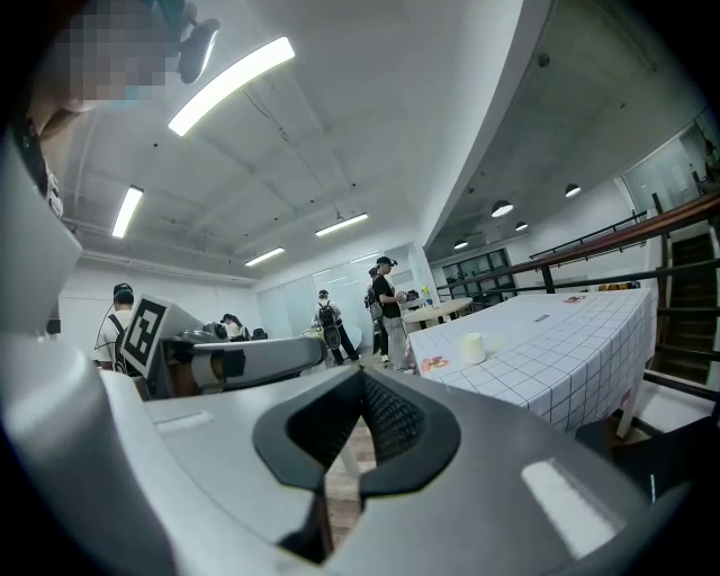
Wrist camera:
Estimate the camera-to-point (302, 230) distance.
4.48 m

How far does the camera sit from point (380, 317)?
2.16 m

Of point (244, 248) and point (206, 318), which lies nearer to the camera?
Point (206, 318)

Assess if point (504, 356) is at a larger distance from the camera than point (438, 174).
No

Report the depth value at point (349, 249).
4.62 m

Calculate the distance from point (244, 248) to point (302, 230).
1.82 m

